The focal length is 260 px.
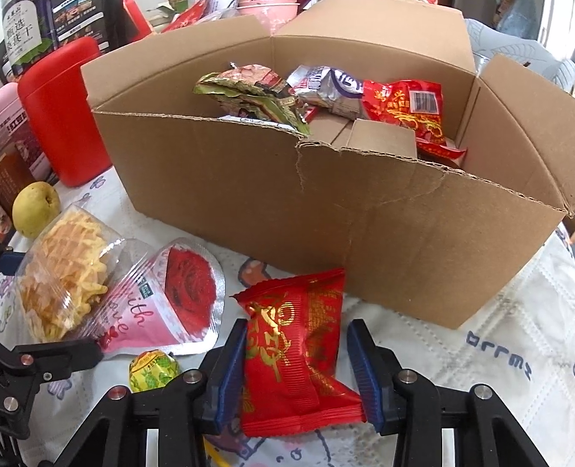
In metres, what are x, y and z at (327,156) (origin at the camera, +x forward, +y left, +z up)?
(0.069, -0.010, 0.021)

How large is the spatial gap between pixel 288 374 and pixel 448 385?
0.261ft

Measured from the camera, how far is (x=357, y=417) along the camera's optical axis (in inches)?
3.23

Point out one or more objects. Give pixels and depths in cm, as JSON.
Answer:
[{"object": "cardboard box", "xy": [306, 203], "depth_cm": 8.9}, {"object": "quilted table cover", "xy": [498, 349], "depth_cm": 9.8}, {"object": "red snack packet", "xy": [295, 353], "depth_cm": 8.6}]

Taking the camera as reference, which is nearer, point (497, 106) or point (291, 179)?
point (291, 179)

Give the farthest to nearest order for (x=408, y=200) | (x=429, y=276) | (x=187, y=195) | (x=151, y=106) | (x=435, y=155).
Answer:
(x=435, y=155), (x=151, y=106), (x=187, y=195), (x=429, y=276), (x=408, y=200)

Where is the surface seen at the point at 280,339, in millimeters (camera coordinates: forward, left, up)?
(90, 3, -38)

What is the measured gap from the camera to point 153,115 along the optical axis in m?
0.09

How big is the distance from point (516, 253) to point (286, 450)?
0.12 m

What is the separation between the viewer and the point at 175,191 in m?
0.13

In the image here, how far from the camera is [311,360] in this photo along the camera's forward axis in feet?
0.28

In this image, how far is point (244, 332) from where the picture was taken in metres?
0.10

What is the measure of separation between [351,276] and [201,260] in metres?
0.09

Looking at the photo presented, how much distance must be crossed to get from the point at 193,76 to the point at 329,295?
20.1cm

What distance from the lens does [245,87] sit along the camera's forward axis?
17.8 centimetres

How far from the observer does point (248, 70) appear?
185 mm

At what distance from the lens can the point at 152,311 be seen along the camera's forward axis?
0.392 ft

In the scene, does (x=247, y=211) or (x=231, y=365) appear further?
(x=247, y=211)
